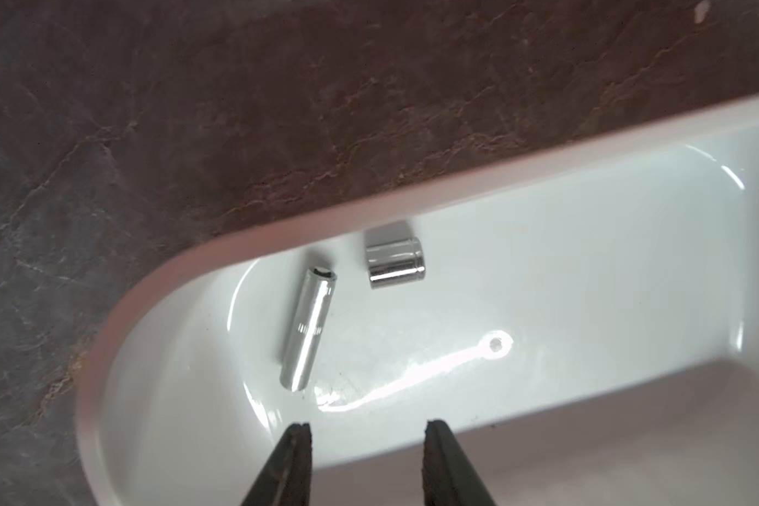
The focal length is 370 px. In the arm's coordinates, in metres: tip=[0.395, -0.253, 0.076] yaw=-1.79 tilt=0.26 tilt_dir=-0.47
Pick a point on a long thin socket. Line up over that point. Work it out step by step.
Long thin socket: pixel (306, 329)
Where the gripper would land: (358, 329)
Offset right in the image ~ -0.020 m
Offset up in the image ~ 0.004 m
Image right, in the arm's axes = (cos(yaw), sin(yaw)) = (cos(-1.79), sin(-1.79)) = (-0.217, -0.976)
Image up, in the arm's axes = (-sin(yaw), cos(yaw)) = (0.976, -0.217)
Move = offset right * image right + offset up * image up = -0.020 * (-0.217, -0.976) + 0.004 * (0.976, -0.217) = (0.008, 0.019) m
Goal = tip + move = (0.395, -0.253) + (0.008, 0.019) = (0.403, -0.234) m
Distance to move = sqrt(0.008**2 + 0.019**2) = 0.021 m
Lined up to begin with (within 0.02 m)? 0.021 >= 0.02, so no
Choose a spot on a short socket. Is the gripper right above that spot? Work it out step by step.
Short socket: pixel (394, 263)
Where the gripper would land: (358, 329)
Offset right in the image ~ 0.014 m
Offset up in the image ~ 0.028 m
Image right, in the arm's axes = (cos(yaw), sin(yaw)) = (cos(-1.79), sin(-1.79)) = (-0.217, -0.976)
Image up, in the arm's axes = (-sin(yaw), cos(yaw)) = (0.976, -0.217)
Move = offset right * image right + offset up * image up = 0.014 * (-0.217, -0.976) + 0.028 * (0.976, -0.217) = (0.024, -0.020) m
Goal = tip + move = (0.395, -0.253) + (0.024, -0.020) = (0.419, -0.273) m
Distance to move = sqrt(0.024**2 + (-0.020)**2) = 0.031 m
Lined up (within 0.02 m)? 0.031 >= 0.02, so no
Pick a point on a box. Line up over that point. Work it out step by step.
Box: pixel (162, 281)
Where the gripper would land: (358, 329)
Offset right in the image ~ -0.044 m
Offset up in the image ~ 0.043 m
Image right, in the arm's axes = (cos(yaw), sin(yaw)) = (cos(-1.79), sin(-1.79)) = (-0.217, -0.976)
Image up, in the arm's axes = (-sin(yaw), cos(yaw)) = (0.976, -0.217)
Move = offset right * image right + offset up * image up = -0.044 * (-0.217, -0.976) + 0.043 * (0.976, -0.217) = (0.052, 0.034) m
Goal = tip + move = (0.395, -0.253) + (0.052, 0.034) = (0.447, -0.219) m
Distance to move = sqrt(0.052**2 + 0.034**2) = 0.062 m
Lined up to begin with (within 0.02 m)? 0.062 >= 0.02, so no
